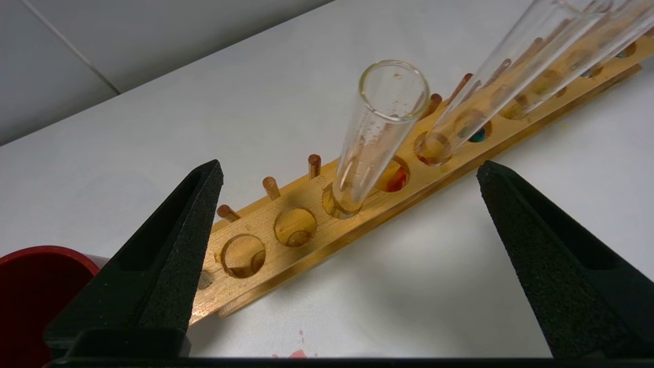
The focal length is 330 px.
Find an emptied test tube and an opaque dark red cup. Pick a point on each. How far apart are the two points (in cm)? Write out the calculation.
Emptied test tube: pixel (555, 21), depth: about 9.6 cm
Opaque dark red cup: pixel (46, 271), depth: about 18.3 cm
Offset in the image plane: about 24.3 cm
Depth offset = 18.3 - 9.6 = 8.7 cm
Straight-line distance = sqrt(offset in the image plane^2 + depth offset^2) = sqrt(24.3^2 + 8.7^2) = 25.8 cm
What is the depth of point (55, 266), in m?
0.181
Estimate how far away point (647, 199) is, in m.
0.269
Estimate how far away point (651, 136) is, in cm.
28.7
